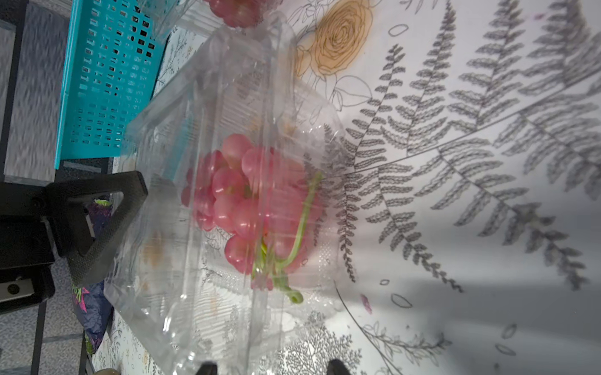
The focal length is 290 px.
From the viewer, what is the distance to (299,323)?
151 mm

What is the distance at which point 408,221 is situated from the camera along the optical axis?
0.12m

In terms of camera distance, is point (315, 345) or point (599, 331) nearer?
point (599, 331)

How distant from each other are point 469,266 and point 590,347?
0.03 m

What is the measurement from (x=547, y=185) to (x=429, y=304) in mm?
51

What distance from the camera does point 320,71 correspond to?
0.17 metres

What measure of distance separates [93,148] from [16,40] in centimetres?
38.9

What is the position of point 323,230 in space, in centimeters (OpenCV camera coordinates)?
(1.1, 2.1, 15.0)

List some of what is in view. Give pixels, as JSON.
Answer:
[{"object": "container", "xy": [192, 301]}]

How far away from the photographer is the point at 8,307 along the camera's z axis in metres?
0.14

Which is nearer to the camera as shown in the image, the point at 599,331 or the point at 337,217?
the point at 599,331

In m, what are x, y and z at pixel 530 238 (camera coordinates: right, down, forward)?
(0.069, 0.015, 0.094)

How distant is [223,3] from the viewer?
20.8cm

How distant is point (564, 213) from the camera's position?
0.09 meters

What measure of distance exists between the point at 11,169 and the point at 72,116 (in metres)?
0.33

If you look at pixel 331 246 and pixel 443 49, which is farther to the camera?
pixel 331 246

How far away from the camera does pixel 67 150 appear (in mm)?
373

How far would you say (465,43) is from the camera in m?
0.12
